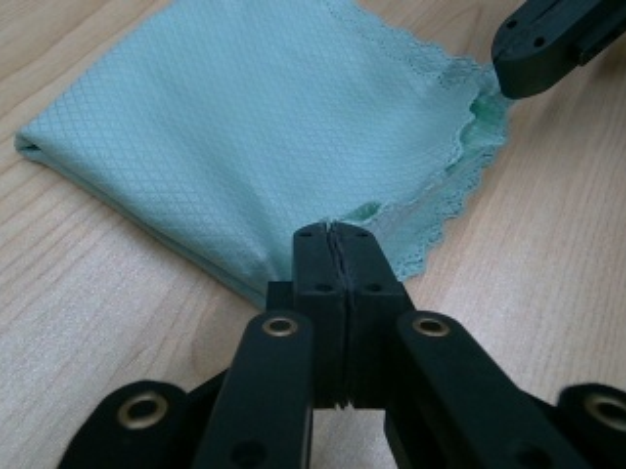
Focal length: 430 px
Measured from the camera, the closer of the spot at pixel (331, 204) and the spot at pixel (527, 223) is the spot at pixel (331, 204).
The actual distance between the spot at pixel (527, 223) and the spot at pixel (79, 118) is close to 0.150 m.
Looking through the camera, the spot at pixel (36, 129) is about 0.120 m away.
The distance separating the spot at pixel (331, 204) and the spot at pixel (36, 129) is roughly 0.089 m.
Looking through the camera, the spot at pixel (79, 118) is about 0.124 m away.
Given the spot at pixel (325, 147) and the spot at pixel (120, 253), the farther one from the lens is the spot at pixel (325, 147).
